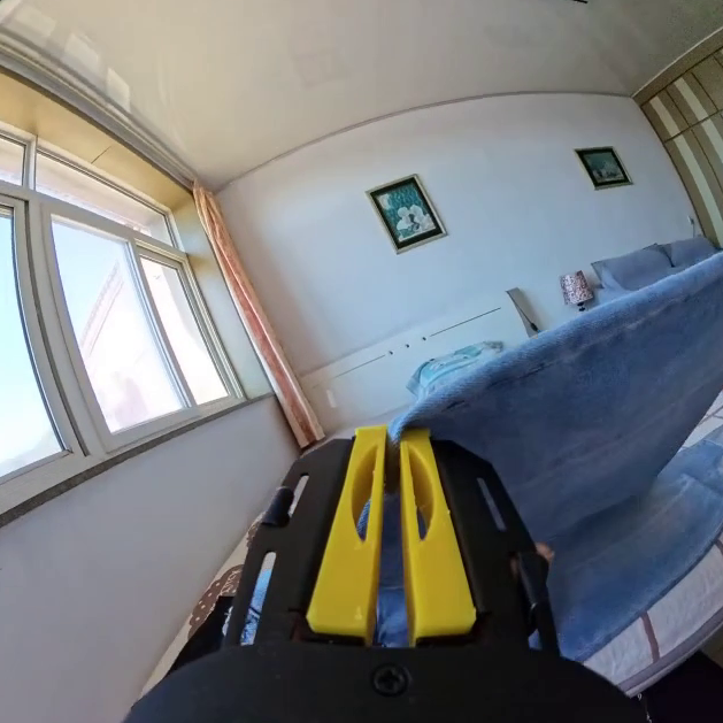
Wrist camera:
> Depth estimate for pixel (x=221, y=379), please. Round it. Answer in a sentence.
Pixel (x=221, y=379) lies at roughly 252 cm from the camera.
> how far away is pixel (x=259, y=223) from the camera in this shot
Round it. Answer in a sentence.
The distance between the lens and pixel (x=259, y=223) is 290 cm.
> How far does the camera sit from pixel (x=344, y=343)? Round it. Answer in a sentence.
Pixel (x=344, y=343) lies at roughly 285 cm from the camera.
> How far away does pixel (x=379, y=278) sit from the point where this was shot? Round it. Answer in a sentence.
Pixel (x=379, y=278) has a depth from the camera of 282 cm.
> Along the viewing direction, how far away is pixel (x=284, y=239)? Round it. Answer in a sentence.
Along the camera's viewing axis, pixel (x=284, y=239) is 288 cm out.
